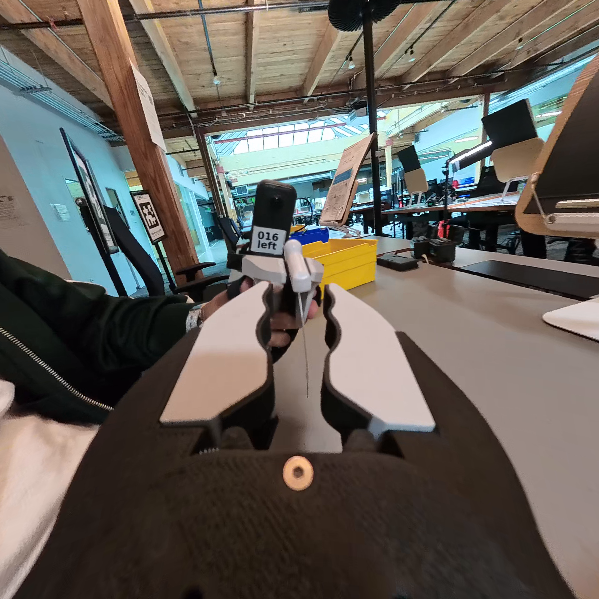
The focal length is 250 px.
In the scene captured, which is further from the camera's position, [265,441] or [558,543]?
[265,441]

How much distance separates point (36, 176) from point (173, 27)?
2.60 metres

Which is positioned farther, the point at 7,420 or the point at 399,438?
the point at 7,420

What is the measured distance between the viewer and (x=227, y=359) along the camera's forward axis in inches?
3.20

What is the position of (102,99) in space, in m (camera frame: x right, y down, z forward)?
(-3.085, -3.134, 3.929)

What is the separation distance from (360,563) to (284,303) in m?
0.21

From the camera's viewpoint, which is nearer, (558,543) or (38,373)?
(558,543)

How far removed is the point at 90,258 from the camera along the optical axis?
12.317ft

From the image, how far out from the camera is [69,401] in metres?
0.27

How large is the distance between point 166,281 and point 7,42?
10.569ft

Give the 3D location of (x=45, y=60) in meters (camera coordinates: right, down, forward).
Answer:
(-3.376, -3.169, 3.334)

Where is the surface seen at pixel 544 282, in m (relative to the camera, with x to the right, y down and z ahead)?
(0.453, -0.031, 0.465)

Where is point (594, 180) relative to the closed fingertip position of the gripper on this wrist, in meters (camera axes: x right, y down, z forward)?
(0.322, -0.122, 0.128)

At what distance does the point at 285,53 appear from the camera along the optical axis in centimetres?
420.6

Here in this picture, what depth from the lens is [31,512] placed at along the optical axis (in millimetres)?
181

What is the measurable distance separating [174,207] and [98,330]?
165.3 cm

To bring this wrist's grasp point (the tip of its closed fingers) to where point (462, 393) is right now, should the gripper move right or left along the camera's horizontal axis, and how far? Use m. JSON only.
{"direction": "right", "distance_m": 0.047}

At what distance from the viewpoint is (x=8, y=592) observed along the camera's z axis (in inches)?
6.13

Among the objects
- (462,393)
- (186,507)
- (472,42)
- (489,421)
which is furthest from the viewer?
(472,42)

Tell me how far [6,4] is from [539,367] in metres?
4.70

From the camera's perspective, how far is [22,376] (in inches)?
10.04

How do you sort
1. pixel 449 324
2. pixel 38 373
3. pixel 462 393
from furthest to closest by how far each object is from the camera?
pixel 449 324 > pixel 38 373 > pixel 462 393

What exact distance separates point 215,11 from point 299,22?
5.020ft

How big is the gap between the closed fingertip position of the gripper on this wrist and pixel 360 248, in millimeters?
476

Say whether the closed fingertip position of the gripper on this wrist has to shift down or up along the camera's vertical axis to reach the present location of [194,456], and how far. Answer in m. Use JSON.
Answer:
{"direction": "down", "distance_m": 0.041}

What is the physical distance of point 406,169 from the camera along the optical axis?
8.792 ft

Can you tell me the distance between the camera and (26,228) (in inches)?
120.72
